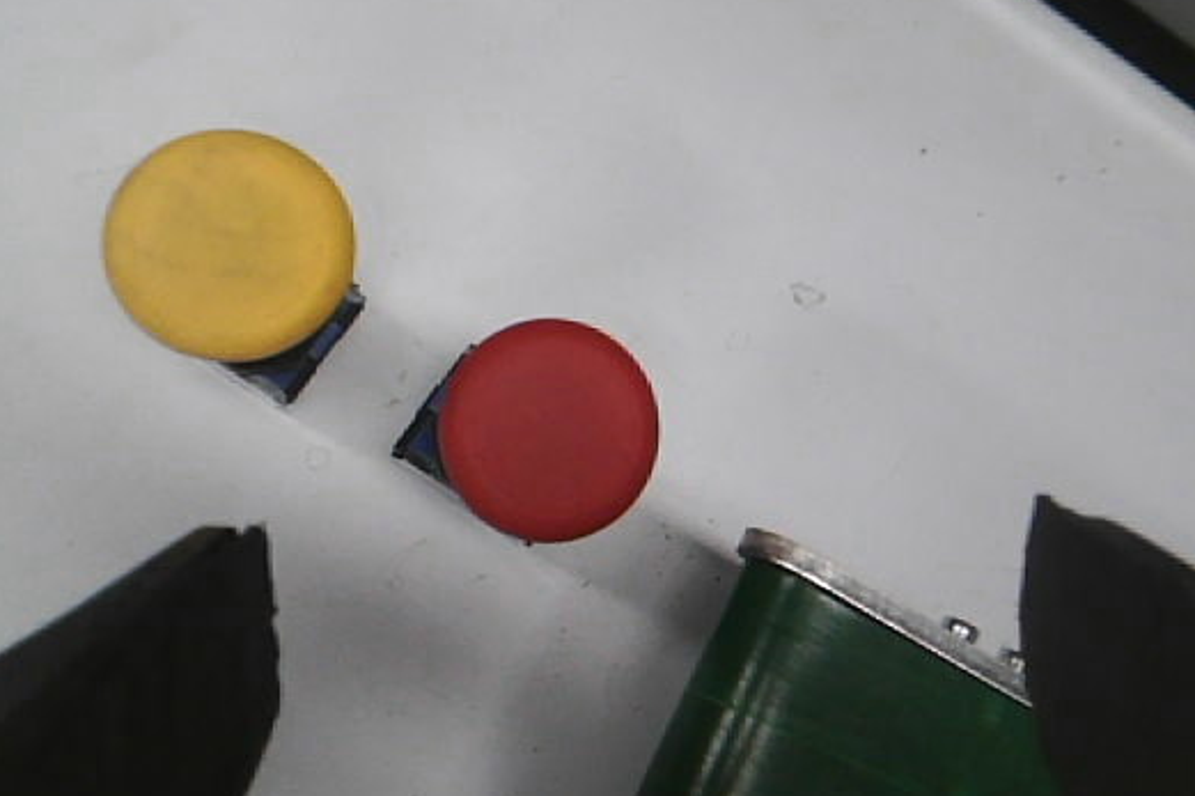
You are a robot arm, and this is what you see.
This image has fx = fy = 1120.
Cropping slivers off the image's upper edge, which object is lost sooner, the yellow button at (230, 237) or the red button at (547, 423)? Answer: the yellow button
Reading the picture like a line of English text, which of the red button at (547, 423) or the yellow button at (230, 237) would you reach last? Answer: the red button
If the column index for the yellow button at (230, 237) were accidentally copied from the red button at (547, 423), would it be too small or too large, with columns numbered left to right? Answer: too large
